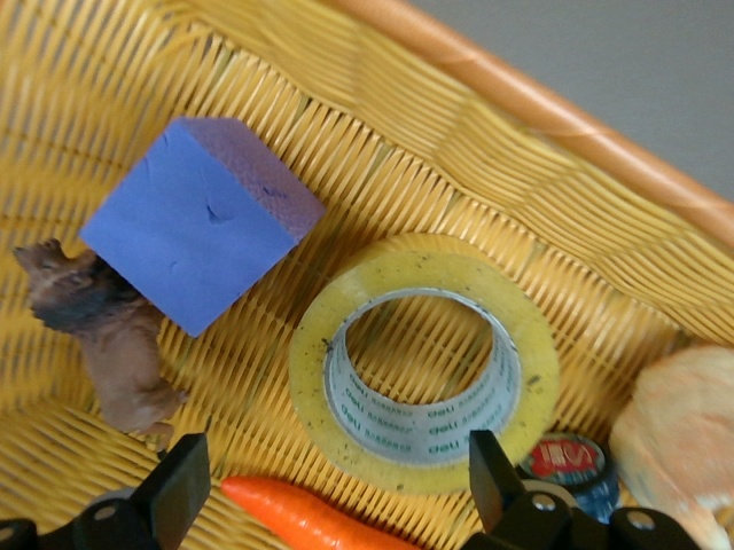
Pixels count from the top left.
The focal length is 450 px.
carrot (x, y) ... 299,518
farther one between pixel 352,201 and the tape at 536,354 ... pixel 352,201
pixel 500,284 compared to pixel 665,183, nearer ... pixel 665,183
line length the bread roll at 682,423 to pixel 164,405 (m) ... 0.23
